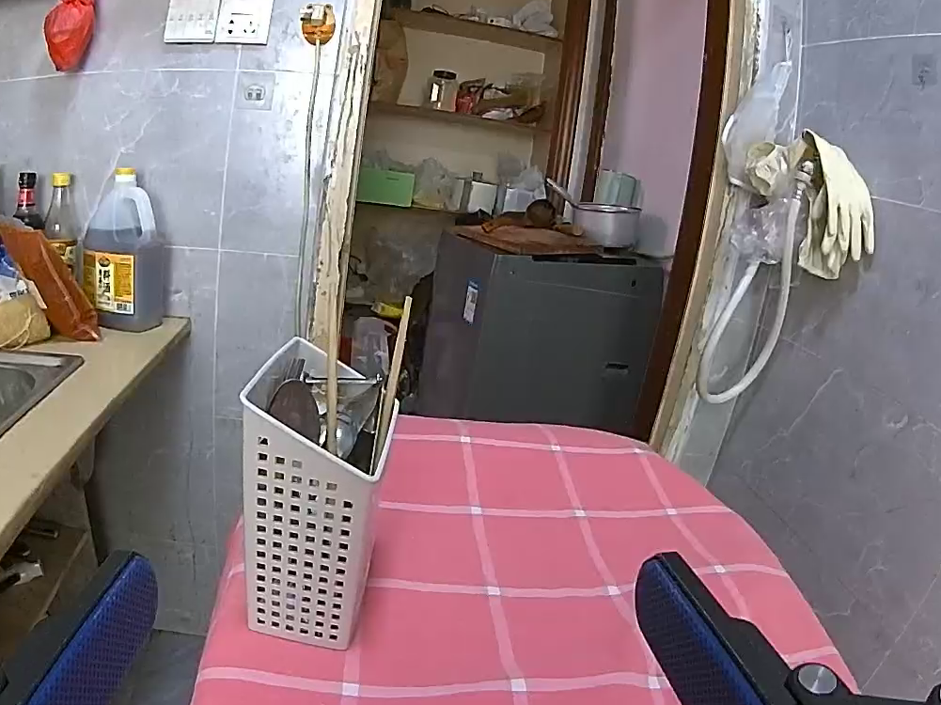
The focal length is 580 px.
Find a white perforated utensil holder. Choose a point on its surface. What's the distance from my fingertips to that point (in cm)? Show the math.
Where the fingertips would meet: at (396, 541), depth ≈ 13.1 cm
White perforated utensil holder: at (309, 509), depth ≈ 31.3 cm
Ahead = object depth - fingertip depth = 31.3 - 13.1 = 18.2 cm
Right of the fingertips ≈ -4.8 cm
Down from the fingertips ≈ 3.1 cm
Straight-line distance = √(ahead² + right² + down²) = √(18.2² + (-4.8)² + 3.1²) = 19.1 cm
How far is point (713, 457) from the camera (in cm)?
110.3
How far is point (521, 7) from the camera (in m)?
1.90
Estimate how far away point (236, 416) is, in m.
1.01
